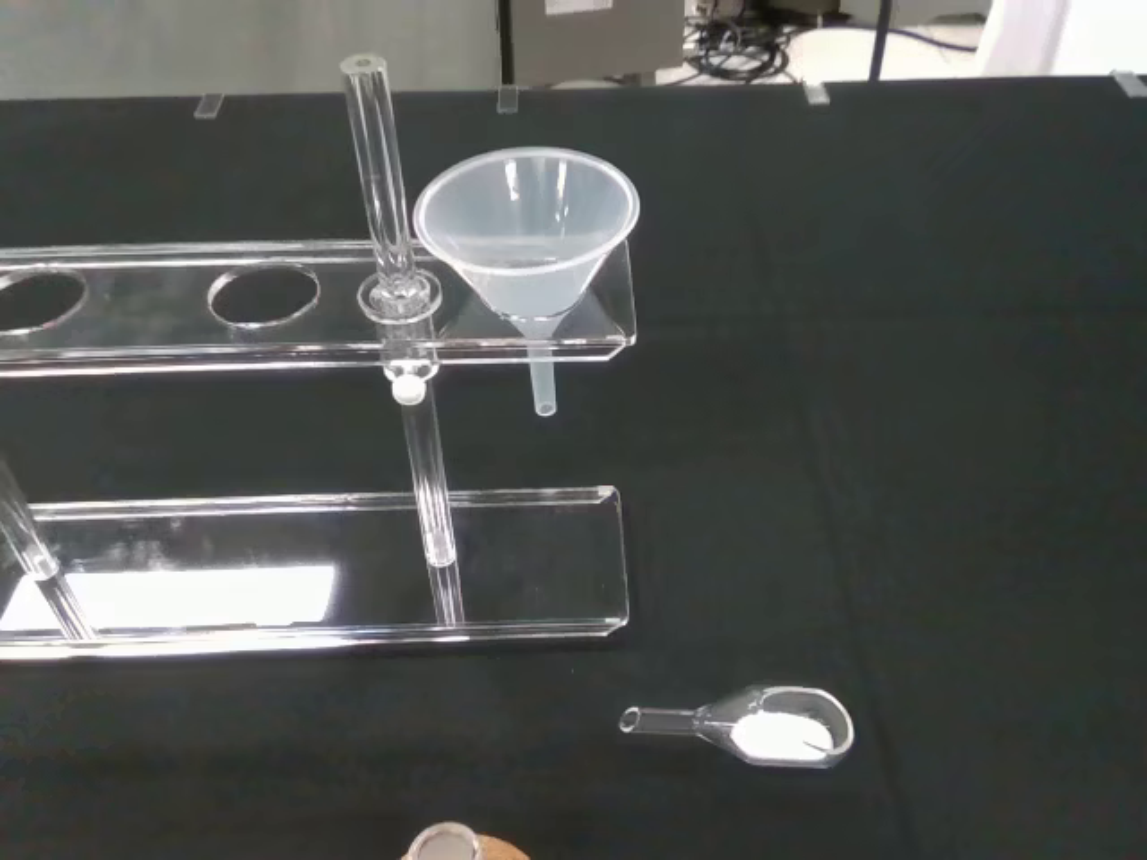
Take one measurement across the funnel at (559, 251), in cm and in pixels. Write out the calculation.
Actual size ≈ 7.4 cm
Endpoints: (484, 302), (637, 199)
Size in the image = √((637 − 484)² + (302 − 199)²) = 184 px
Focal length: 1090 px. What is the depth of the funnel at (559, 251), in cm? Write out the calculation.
Depth = focal length × actual size ÷ size in the image = 1090 × 7.4 ÷ 184 = 43.8 cm
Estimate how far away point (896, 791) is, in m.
0.50
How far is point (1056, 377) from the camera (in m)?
0.70
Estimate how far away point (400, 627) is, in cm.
56.0
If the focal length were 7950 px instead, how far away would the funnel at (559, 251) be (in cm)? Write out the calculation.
Depth = focal length × actual size ÷ size in the image = 7950 × 7.4 ÷ 184 = 319.7 cm
